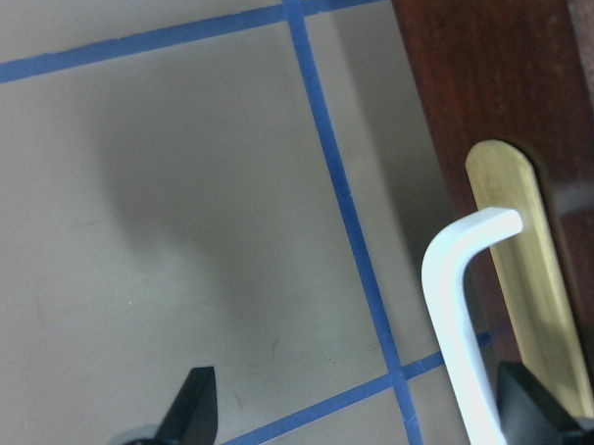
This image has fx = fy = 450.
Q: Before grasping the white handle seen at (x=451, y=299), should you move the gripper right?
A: yes
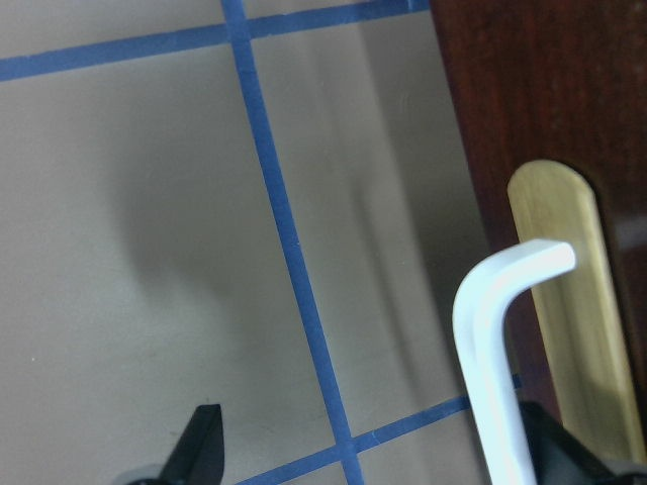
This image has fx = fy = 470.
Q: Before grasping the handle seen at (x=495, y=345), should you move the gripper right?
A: yes
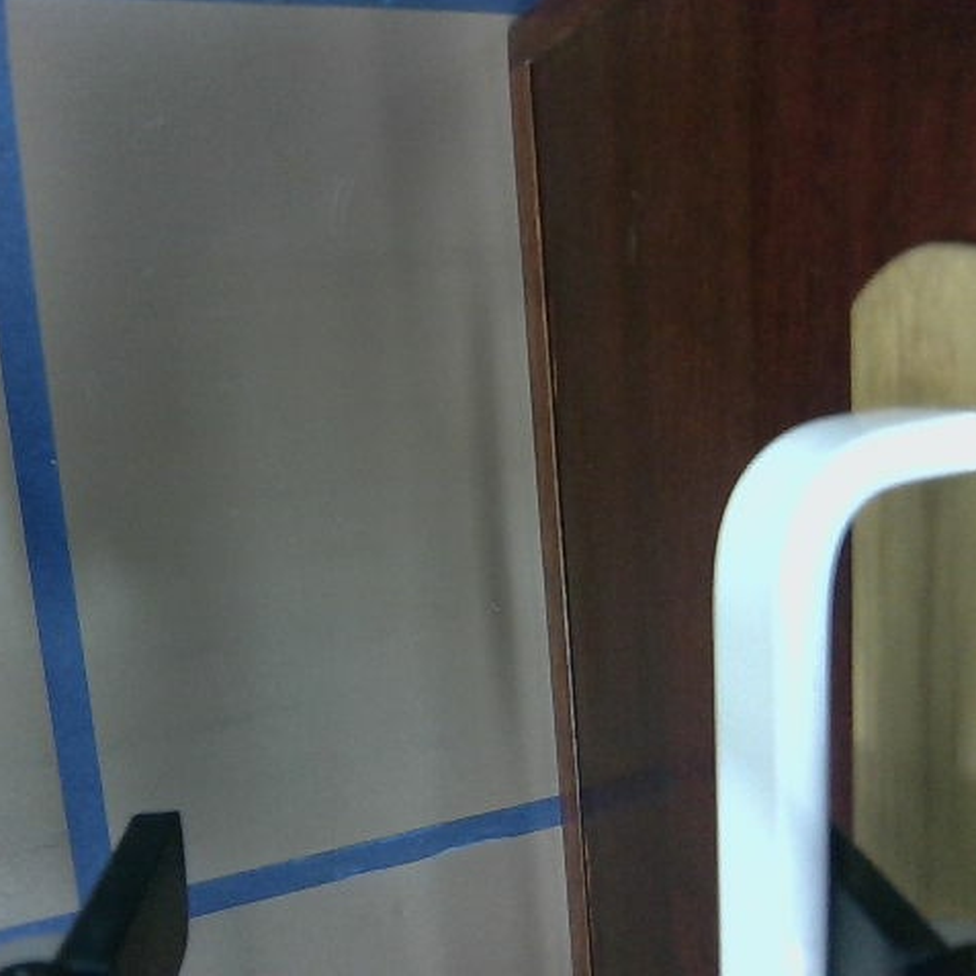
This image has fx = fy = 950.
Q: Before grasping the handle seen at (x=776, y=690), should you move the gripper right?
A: yes
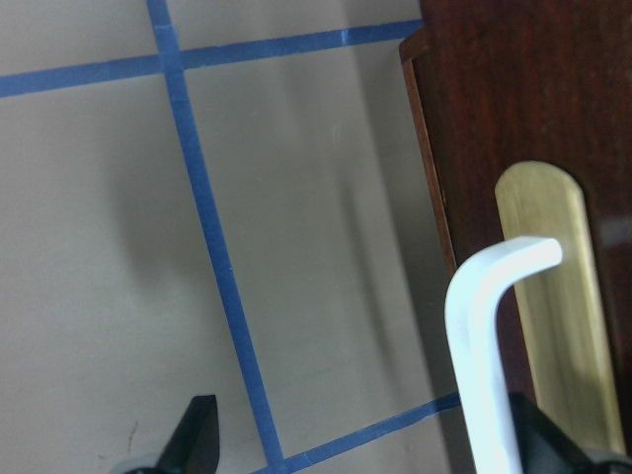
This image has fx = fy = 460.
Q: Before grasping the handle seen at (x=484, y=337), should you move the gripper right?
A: yes
